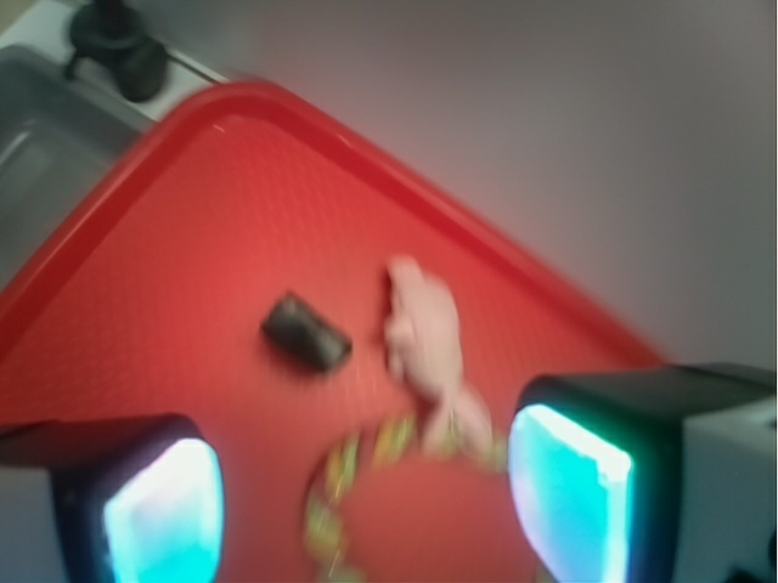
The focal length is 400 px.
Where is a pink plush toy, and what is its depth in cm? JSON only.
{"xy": [422, 324], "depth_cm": 22.4}
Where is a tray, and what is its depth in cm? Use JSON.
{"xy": [249, 199], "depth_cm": 24.5}
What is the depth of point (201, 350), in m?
0.220
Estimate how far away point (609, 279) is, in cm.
26.7
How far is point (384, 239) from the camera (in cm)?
25.6
